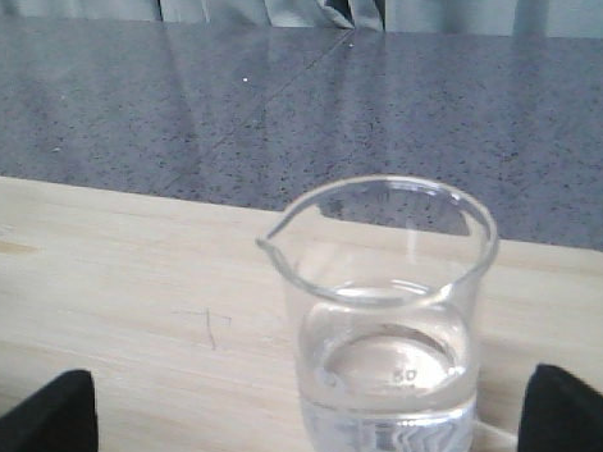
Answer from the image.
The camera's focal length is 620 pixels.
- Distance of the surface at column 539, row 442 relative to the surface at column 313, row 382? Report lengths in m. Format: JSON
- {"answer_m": 0.052}
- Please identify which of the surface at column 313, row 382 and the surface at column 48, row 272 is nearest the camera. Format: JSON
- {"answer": "surface at column 313, row 382"}
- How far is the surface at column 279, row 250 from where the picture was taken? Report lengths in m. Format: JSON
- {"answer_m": 0.135}
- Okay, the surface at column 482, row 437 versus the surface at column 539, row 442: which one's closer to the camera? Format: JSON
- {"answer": "surface at column 539, row 442"}
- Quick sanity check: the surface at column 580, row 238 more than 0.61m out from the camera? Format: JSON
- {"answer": false}
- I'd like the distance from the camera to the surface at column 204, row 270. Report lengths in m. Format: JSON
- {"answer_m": 0.230}
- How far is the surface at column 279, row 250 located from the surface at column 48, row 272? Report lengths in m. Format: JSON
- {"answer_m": 0.138}
